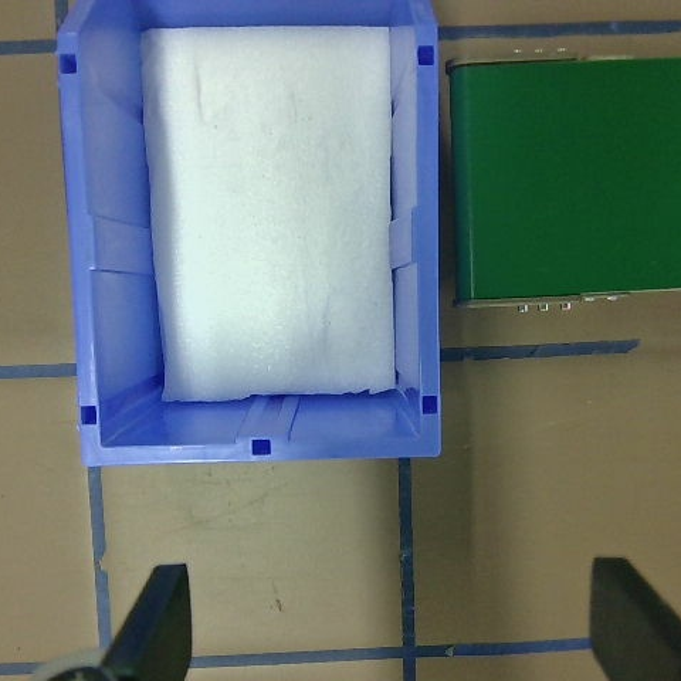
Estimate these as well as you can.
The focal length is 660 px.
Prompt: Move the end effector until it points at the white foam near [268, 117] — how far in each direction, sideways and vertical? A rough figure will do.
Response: 6 cm left; 18 cm up.

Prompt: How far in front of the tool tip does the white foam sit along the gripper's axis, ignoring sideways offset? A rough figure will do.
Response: 32 cm.

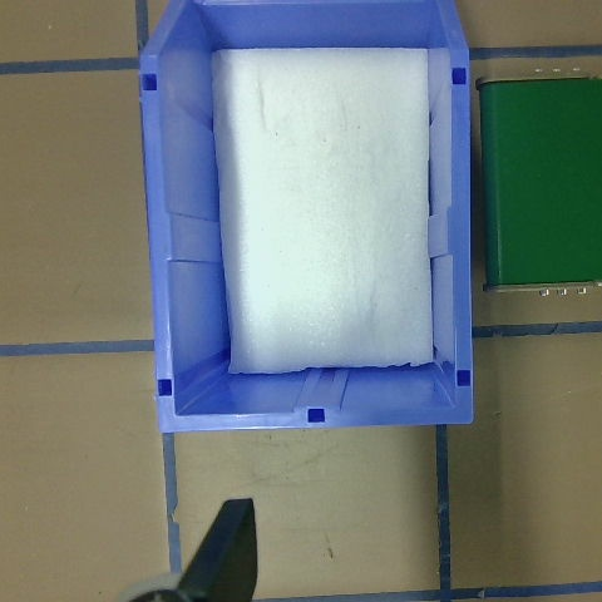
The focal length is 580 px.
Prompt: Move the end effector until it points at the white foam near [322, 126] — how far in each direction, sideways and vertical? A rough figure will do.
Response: 6 cm left; 16 cm up.

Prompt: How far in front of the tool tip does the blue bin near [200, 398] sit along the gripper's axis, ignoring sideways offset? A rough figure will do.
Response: 24 cm.

